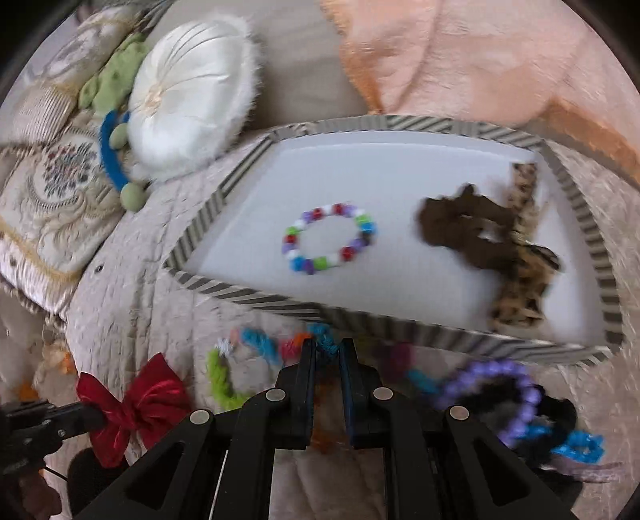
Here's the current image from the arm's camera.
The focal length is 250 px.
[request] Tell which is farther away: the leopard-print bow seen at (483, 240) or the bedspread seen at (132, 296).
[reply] The bedspread.
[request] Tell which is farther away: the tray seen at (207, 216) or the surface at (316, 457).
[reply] The tray seen at (207, 216).
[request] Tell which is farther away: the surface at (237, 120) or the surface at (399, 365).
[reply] The surface at (237, 120).
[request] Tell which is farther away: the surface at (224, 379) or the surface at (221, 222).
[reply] The surface at (221, 222).
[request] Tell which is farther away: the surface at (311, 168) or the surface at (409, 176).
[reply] The surface at (311, 168).
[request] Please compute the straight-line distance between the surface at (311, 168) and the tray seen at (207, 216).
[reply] roughly 12.3 cm
